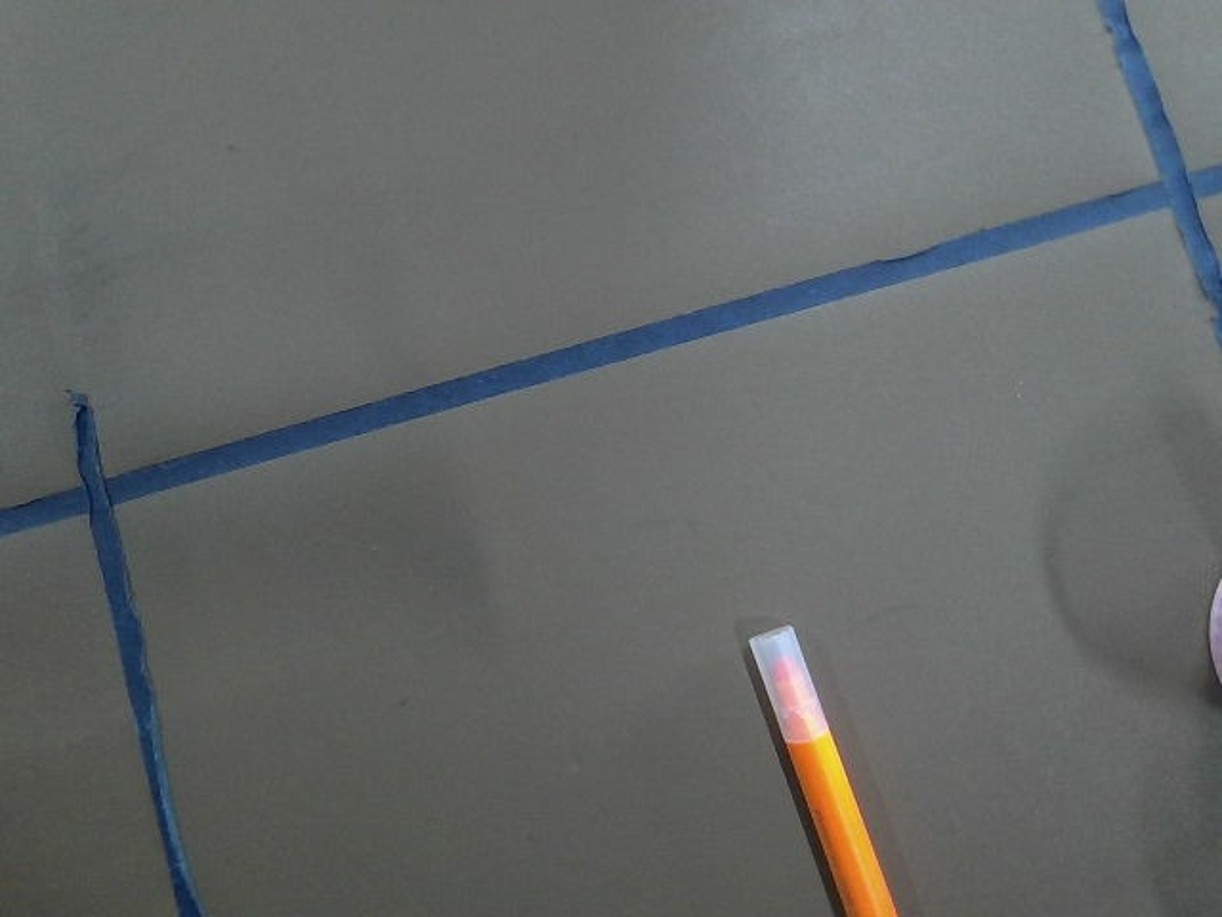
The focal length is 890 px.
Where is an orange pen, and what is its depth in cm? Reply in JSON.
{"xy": [863, 889], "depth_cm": 29.8}
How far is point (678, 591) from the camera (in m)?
0.312
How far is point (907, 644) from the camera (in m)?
0.307
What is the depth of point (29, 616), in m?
0.318
